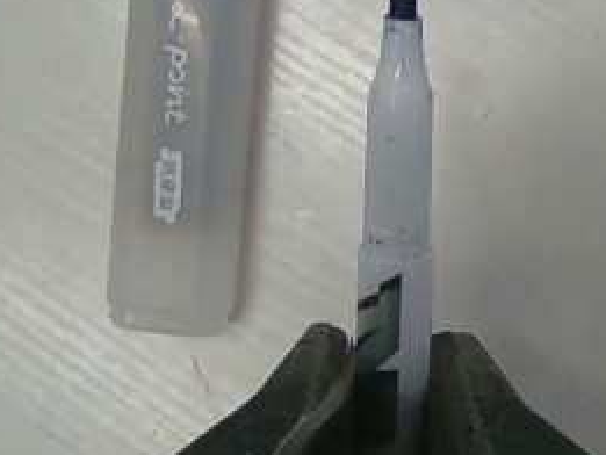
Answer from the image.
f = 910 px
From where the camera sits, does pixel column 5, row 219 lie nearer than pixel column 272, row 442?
no
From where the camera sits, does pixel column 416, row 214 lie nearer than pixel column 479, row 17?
yes
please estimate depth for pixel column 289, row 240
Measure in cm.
approx. 17.6 cm
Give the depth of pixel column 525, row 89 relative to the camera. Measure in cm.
approx. 16.6 cm
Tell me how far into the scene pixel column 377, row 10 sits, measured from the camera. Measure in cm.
approx. 17.1 cm
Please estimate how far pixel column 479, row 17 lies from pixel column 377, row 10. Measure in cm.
approx. 1.9 cm
